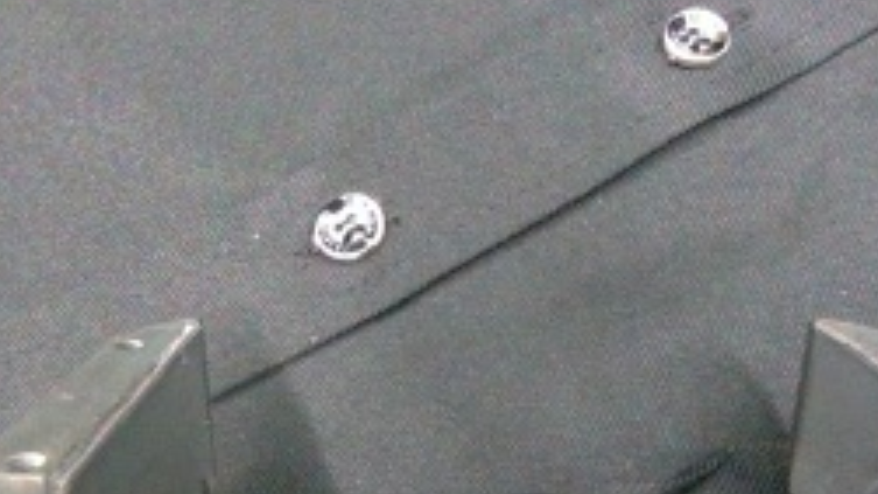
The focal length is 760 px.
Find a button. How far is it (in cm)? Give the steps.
Location: (348, 225)
Opposite edges: (313, 227), (386, 227)
Apparent size = 386 - 313 = 73 px
Physical size: about 1.1 cm
Distance = focal length * physical size / apparent size = 760 * 1.1 / 73 = 11.5 cm
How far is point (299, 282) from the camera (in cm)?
11.5
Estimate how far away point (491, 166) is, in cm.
11.8
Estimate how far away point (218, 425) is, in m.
0.11
